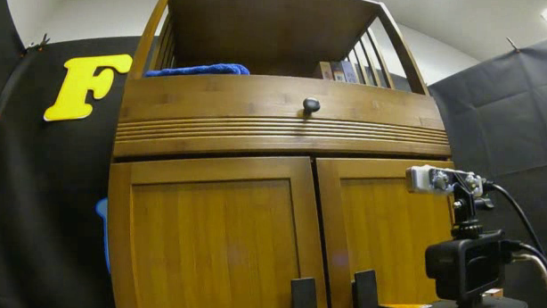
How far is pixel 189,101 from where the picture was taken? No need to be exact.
423 millimetres.
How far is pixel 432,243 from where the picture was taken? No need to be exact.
400 millimetres.
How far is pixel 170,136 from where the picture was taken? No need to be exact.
389 millimetres.
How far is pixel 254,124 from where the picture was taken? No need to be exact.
421 millimetres.
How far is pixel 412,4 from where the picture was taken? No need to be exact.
2076 millimetres.
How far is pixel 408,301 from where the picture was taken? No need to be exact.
353 millimetres.
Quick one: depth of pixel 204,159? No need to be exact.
The camera is 382 millimetres from pixel 204,159.
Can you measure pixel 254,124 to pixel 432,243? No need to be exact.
Best guess: 362 millimetres.
